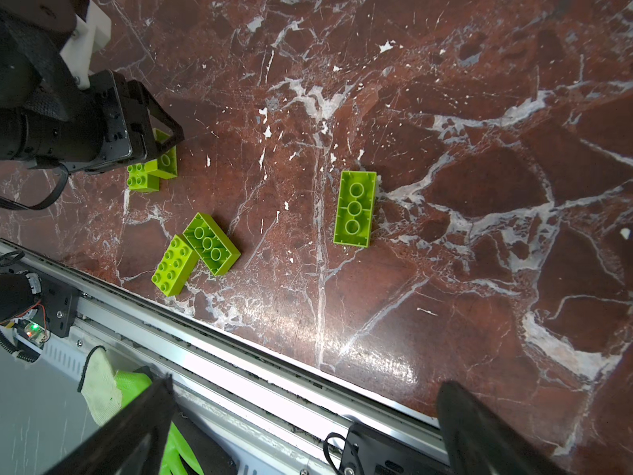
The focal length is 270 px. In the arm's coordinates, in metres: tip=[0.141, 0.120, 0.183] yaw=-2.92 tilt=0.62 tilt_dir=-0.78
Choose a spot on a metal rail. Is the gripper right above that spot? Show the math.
Metal rail: at (243, 354)
Going straight down, the gripper lands at: (364, 301)
Gap right in the image ~ -0.137 m
Gap up in the image ~ -0.063 m
Image right, in the arm's axes = (cos(yaw), sin(yaw)) = (cos(-2.92), sin(-2.92)) = (-0.976, -0.220)
Image up, in the arm's axes = (-sin(yaw), cos(yaw)) = (0.220, -0.976)
Move = gap right * image right + gap up * image up = -0.137 * (-0.976, -0.220) + (-0.063) * (0.220, -0.976) = (0.120, 0.092) m
Target = tip + move = (0.141, 0.120) + (0.120, 0.092) = (0.261, 0.212) m
Distance to move = sqrt(0.120**2 + 0.092**2) = 0.151 m
Lined up (within 0.02 m)? 0.151 >= 0.02, so no
